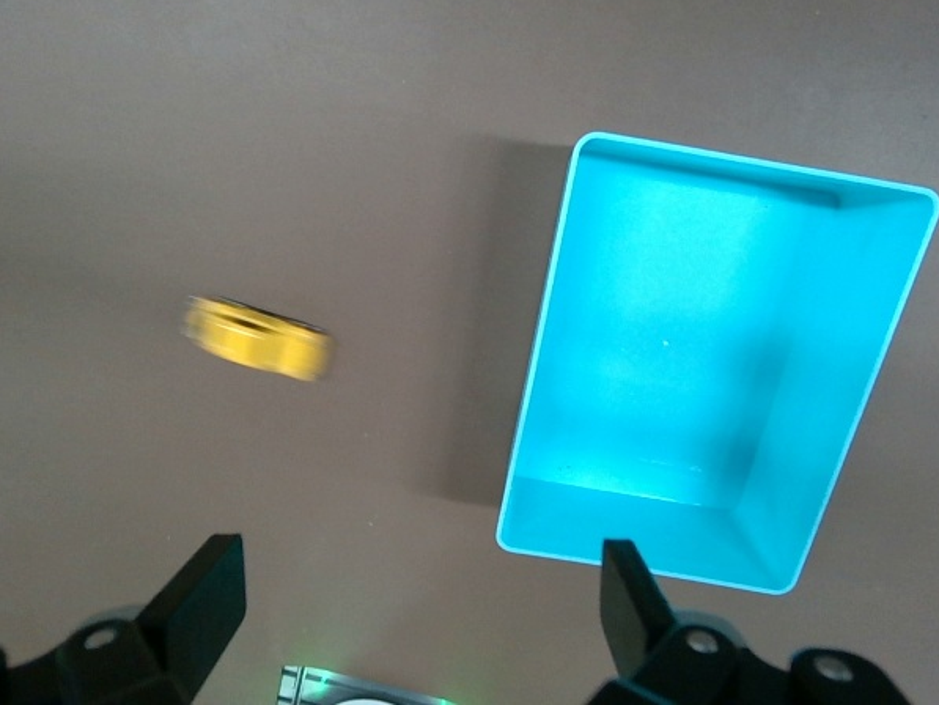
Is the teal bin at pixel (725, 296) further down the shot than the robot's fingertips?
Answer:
no
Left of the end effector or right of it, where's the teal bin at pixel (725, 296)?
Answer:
right
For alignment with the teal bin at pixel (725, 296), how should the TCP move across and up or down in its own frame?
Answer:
231 mm to the right / 47 mm up
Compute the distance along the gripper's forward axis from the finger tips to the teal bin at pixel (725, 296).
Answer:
roughly 354 mm
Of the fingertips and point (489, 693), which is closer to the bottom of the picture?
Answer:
point (489, 693)
